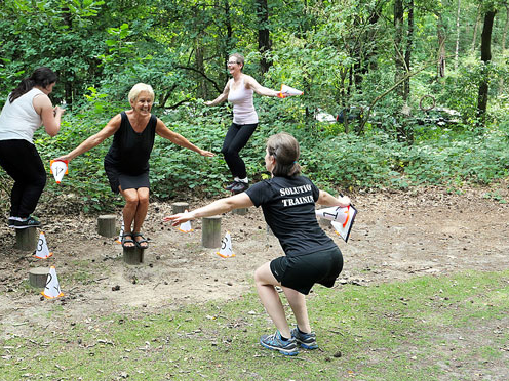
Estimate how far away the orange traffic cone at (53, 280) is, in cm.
497.3
